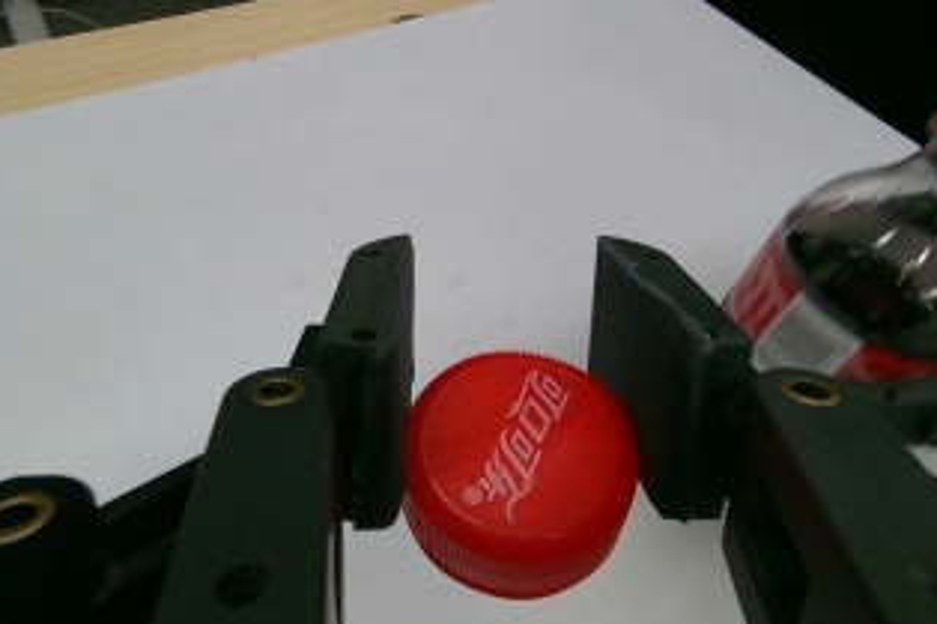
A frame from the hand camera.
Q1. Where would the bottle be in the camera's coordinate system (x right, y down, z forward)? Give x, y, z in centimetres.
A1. (11.5, -0.5, 16.8)

